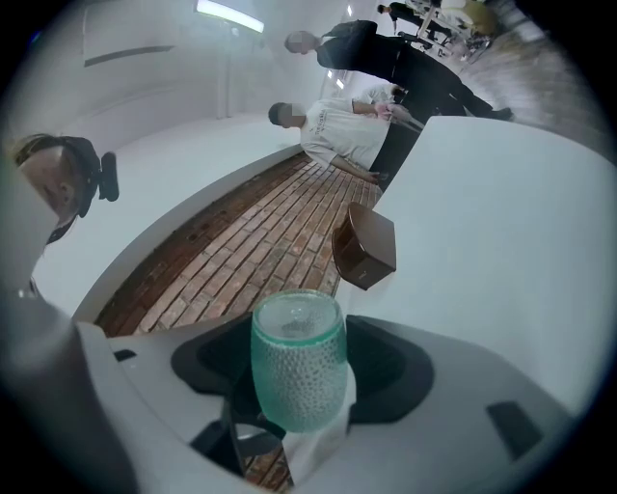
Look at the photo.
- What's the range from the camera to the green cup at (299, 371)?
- 6.6 cm
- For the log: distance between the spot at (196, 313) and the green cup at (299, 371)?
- 47.7 cm
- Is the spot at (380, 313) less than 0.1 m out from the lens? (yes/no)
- No
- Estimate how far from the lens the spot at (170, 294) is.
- 38.0 cm
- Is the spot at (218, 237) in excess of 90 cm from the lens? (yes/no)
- No
